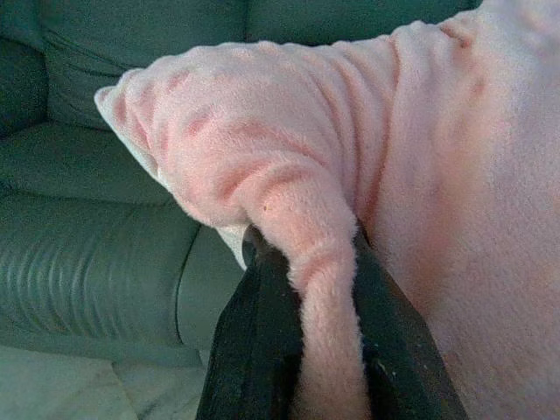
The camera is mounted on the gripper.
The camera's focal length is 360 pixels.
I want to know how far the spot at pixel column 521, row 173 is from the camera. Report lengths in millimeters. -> 94 mm
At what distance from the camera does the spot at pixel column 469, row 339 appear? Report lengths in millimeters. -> 79 mm
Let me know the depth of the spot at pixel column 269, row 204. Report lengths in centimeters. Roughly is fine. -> 7 cm
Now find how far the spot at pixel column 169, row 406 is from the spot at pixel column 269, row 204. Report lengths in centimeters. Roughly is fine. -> 97 cm
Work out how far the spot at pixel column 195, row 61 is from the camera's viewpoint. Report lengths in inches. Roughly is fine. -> 5 in
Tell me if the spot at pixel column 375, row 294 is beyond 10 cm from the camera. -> no
